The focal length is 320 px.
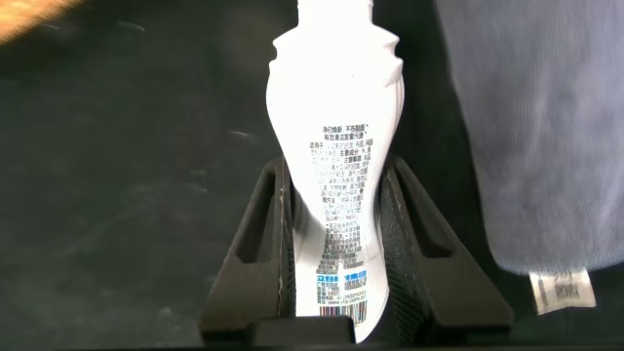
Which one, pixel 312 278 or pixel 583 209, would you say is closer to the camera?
pixel 312 278

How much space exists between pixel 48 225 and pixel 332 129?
0.710ft

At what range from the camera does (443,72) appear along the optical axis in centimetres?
16.5

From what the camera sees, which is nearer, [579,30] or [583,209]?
[579,30]

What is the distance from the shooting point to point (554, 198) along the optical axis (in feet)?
0.502

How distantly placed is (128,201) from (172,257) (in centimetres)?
4.6

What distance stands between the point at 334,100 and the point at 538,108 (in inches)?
4.21

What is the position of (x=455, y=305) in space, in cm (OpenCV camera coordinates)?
(3.2, 2.8, 6.7)

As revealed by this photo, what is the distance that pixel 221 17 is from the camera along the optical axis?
0.543ft

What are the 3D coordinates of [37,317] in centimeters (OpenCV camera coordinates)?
(-19.7, 10.5, 22.9)

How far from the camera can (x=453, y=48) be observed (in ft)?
0.478

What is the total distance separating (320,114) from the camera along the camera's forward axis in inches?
3.78

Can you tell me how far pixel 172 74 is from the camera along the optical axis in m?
0.176

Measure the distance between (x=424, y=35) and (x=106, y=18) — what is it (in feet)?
0.559

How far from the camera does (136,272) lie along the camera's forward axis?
0.695 feet

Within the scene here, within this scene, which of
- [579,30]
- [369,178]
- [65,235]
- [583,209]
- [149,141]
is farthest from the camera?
[65,235]

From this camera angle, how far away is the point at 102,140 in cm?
19.0
